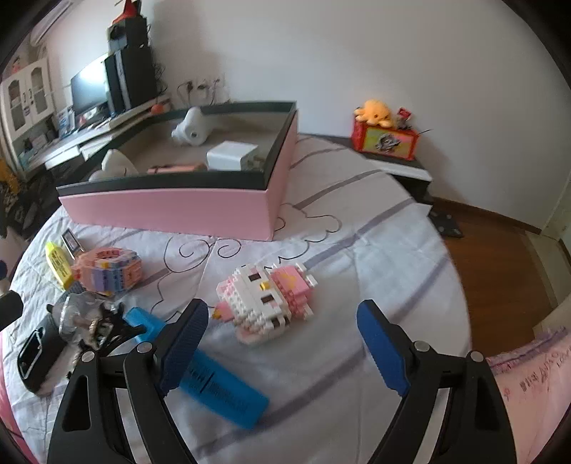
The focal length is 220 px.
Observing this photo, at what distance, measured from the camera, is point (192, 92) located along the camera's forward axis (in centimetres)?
97.3

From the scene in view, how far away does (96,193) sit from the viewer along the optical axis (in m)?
0.153

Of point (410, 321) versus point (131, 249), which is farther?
point (131, 249)

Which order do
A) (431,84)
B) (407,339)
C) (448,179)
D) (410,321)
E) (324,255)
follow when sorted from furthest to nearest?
(448,179), (431,84), (324,255), (410,321), (407,339)

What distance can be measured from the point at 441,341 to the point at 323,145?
275 mm

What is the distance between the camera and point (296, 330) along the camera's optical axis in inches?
4.63

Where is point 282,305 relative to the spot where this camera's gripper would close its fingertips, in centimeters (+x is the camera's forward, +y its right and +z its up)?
(-2.2, 0.0, 0.6)

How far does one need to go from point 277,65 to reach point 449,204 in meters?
1.491

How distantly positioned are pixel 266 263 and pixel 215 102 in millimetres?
1262

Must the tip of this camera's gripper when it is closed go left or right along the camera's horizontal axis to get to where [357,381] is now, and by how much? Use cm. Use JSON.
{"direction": "right", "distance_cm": 3.9}

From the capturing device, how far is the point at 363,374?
0.320ft

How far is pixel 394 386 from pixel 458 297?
112 mm

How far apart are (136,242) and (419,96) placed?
1391 mm

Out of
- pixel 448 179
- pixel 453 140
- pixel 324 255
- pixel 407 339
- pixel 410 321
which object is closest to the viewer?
pixel 407 339

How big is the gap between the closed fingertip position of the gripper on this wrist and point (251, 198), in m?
0.070

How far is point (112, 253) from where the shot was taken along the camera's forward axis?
0.450ft

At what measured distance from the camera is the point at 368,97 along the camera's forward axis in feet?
3.026

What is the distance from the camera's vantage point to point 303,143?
29.0cm

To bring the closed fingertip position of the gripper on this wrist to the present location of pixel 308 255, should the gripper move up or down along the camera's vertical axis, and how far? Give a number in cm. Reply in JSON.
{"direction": "up", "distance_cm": 2.9}

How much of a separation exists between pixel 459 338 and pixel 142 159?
440 millimetres

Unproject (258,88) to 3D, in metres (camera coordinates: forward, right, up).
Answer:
(0.965, -0.118, 0.838)

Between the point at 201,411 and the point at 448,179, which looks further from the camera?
the point at 448,179

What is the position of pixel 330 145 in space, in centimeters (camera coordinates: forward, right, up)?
(28.7, 7.1, 14.2)

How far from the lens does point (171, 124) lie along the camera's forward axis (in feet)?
1.028

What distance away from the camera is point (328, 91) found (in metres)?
0.939

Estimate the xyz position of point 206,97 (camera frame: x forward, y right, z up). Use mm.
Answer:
(1001, -422, 836)
